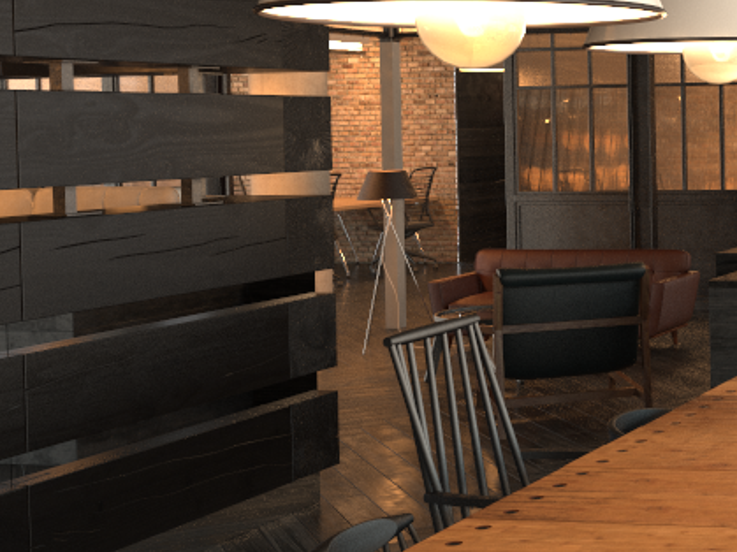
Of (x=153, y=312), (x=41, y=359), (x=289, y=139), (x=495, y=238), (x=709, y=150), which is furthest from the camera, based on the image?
(x=495, y=238)

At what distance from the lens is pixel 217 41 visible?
5666mm

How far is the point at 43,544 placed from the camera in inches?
202

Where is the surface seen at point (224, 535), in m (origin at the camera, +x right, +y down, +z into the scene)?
(-0.45, 0.91, 5.89)

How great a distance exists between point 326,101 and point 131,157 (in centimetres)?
105

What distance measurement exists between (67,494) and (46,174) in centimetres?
97

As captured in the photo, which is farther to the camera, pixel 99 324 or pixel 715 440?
pixel 99 324

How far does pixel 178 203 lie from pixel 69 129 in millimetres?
761

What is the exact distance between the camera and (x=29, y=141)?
501cm

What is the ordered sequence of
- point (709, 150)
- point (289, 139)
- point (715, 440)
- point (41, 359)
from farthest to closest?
point (709, 150), point (289, 139), point (41, 359), point (715, 440)

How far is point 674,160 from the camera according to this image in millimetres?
11412

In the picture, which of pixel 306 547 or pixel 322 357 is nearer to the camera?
pixel 306 547

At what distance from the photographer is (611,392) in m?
7.44

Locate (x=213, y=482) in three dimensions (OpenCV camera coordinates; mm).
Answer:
(-472, 704, 5743)

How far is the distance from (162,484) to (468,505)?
101 inches

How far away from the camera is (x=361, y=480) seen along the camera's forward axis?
6642mm

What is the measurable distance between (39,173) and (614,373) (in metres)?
3.71

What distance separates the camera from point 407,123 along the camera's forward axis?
55.6ft

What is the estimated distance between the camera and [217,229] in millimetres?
5707

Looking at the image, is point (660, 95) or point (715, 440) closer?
point (715, 440)

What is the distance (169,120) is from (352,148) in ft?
38.9

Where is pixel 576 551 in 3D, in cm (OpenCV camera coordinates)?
(31, 43, 238)

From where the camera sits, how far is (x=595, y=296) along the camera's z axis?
7.24 meters
